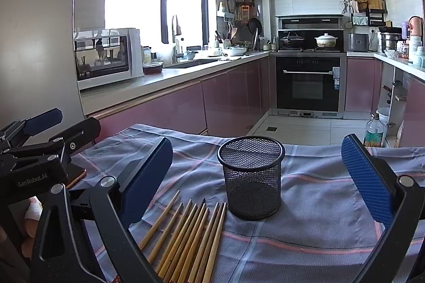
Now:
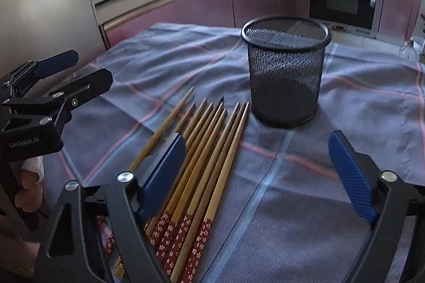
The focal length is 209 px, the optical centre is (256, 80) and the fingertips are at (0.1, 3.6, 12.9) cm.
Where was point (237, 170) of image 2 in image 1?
[222, 252]
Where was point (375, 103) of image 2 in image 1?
[329, 191]
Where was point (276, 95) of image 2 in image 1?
[247, 195]
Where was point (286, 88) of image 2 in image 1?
[254, 189]
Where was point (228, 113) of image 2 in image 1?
[210, 211]
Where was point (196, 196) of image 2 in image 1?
[193, 270]
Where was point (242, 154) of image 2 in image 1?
[224, 241]
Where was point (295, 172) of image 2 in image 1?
[266, 249]
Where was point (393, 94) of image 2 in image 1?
[345, 180]
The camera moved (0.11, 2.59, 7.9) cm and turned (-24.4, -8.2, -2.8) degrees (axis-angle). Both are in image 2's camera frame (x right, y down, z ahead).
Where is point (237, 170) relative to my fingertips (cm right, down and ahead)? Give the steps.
Same point in image 1: (222, 252)
Lens distortion: too large to triangulate
Depth by eye ~ 18.2 cm
Right of the camera ~ -1.7 cm
Down from the camera ~ 8.4 cm
From the fingertips = (right, down, depth) - fingertips = (-1.7, 8.4, 18.2) - (0.1, 3.6, 12.9) = (-1.8, 4.8, 5.3) cm
If I closed now, would that point be between the fingertips? no
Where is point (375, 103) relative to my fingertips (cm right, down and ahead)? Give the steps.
Same point in image 1: (329, 191)
Lens distortion: too large to triangulate
Depth by eye ~ 23.6 cm
Right of the camera ~ 15.4 cm
Down from the camera ~ 2.9 cm
From the fingertips = (right, down, depth) - fingertips = (15.4, 2.9, 23.6) - (0.1, 3.6, 12.9) = (15.3, -0.7, 10.7) cm
If I closed now, would that point be between the fingertips? no
